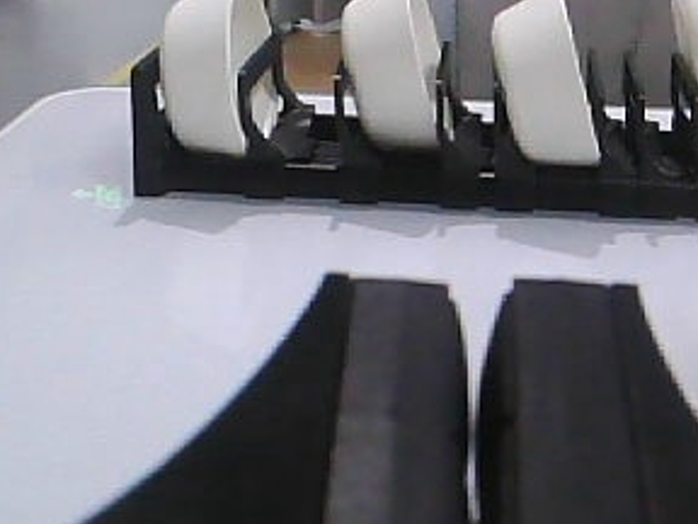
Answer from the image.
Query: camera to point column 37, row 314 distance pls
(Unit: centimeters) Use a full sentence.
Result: Measured from the camera, point column 37, row 314 is 59.7cm away.
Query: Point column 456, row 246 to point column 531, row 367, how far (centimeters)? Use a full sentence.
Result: The 3D distance between point column 456, row 246 and point column 531, row 367 comes to 56.7cm.
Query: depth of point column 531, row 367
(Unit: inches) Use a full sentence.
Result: Seen from the camera, point column 531, row 367 lies at a depth of 3.9in.
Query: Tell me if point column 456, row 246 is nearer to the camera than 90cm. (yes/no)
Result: Yes.
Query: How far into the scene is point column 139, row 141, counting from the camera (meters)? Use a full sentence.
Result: In this image, the depth of point column 139, row 141 is roughly 0.718m.
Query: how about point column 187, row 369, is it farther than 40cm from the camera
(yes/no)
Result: Yes.
